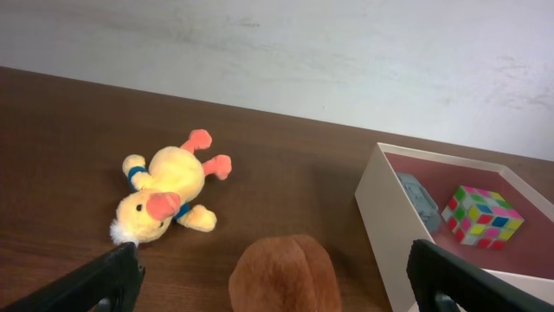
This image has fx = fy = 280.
(1) Which would be the incorrect pick if the instruction was 'take the one on the right in this view', the brown plush or the cube near (x=483, y=221)?
Solution: The brown plush.
(2) After swapping the cube near (x=483, y=221) with the brown plush, is the cube near (x=483, y=221) on the left or right side of the brown plush, as seen by the camera?
Solution: Left.
(3) Would it be accurate to say the brown plush is farther from the camera than the cube near (x=483, y=221)?
Solution: No.
(4) Compared with the brown plush, does the cube near (x=483, y=221) need the focus ring turned more toward infinity?
Solution: Yes.
